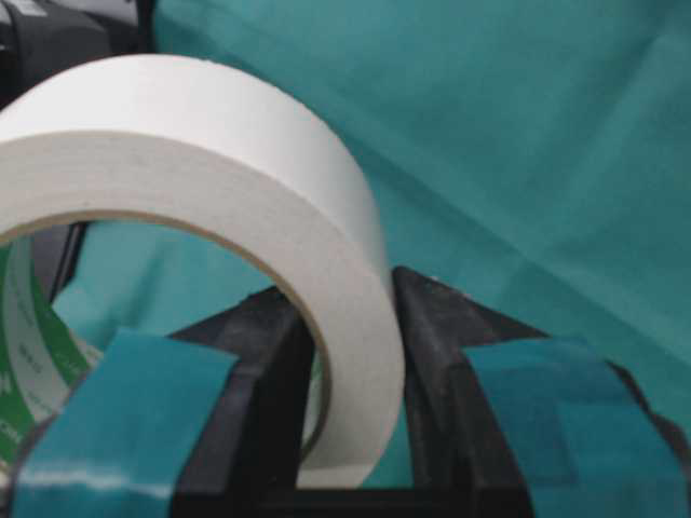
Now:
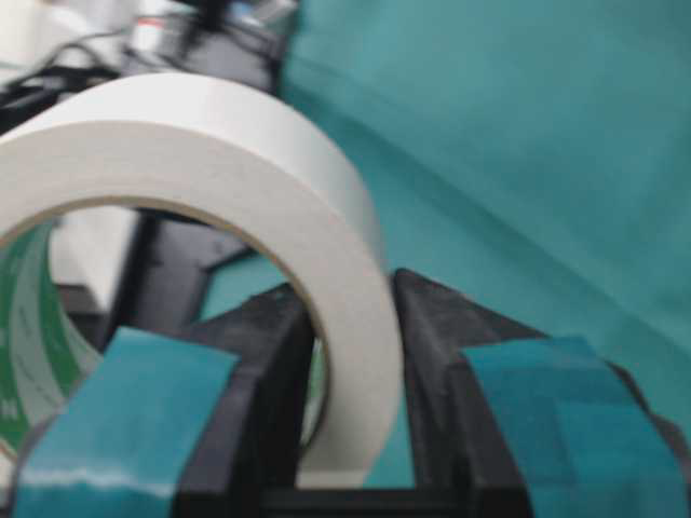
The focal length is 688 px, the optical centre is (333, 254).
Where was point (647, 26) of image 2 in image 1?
out of view
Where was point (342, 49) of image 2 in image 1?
out of view
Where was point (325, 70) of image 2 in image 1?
[202, 2]
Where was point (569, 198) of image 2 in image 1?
[470, 145]
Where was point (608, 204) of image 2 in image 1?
[510, 152]
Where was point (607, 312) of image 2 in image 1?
[509, 261]
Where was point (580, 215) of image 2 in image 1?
[481, 163]
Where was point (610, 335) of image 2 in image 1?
[512, 284]
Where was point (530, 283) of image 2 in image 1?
[432, 233]
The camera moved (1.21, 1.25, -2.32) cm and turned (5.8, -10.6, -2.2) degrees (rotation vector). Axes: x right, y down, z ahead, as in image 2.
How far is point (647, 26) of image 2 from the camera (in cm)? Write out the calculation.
In image 1: out of view, so can't triangulate
Depth ~ 33.4 cm
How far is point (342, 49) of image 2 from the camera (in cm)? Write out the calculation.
In image 1: out of view, so can't triangulate
Depth ~ 51.6 cm
